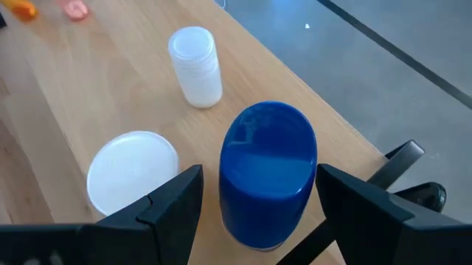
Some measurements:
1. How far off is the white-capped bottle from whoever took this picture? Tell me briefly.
16.2 centimetres from the camera.
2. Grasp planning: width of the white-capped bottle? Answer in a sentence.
It's about 3.2 centimetres across.
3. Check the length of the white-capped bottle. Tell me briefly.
Probably 6.5 centimetres.
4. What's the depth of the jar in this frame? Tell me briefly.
9.3 centimetres from the camera.
